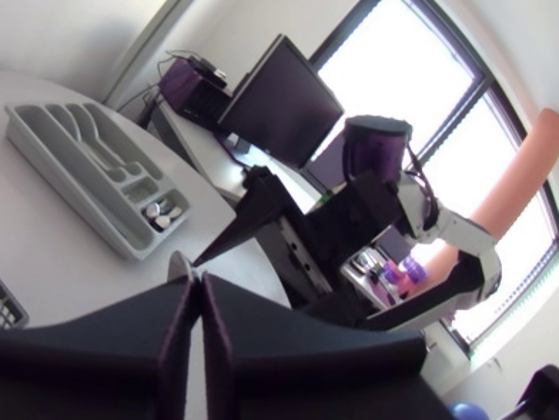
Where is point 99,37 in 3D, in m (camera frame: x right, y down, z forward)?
(-0.591, -0.606, 0.876)

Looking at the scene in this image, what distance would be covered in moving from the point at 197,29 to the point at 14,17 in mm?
1428

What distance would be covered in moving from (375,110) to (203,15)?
1427 millimetres

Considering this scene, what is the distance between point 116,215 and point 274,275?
0.463m

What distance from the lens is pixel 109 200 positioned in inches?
19.44

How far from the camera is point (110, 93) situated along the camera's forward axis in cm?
83.0

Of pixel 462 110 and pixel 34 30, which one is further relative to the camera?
pixel 462 110

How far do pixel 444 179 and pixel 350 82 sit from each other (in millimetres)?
1121

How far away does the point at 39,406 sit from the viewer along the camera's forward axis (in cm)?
2.8

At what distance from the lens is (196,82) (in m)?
1.241

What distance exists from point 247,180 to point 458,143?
2.700 m

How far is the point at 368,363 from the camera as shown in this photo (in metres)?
0.043

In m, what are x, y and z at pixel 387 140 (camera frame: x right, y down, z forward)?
(0.090, -0.054, 0.250)

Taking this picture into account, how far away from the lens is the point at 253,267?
777mm

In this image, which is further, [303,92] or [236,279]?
[303,92]

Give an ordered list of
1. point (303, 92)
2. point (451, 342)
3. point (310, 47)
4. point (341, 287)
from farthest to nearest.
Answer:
point (451, 342), point (310, 47), point (303, 92), point (341, 287)

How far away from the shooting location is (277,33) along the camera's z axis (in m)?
1.997

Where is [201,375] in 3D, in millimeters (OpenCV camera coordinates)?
(-97, 234, 405)

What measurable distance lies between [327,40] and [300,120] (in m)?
0.956

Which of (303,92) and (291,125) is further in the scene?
(291,125)

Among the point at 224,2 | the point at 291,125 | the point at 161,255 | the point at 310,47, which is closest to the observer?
the point at 161,255

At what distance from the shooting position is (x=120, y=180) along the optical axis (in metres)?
0.545

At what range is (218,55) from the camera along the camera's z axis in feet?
6.651
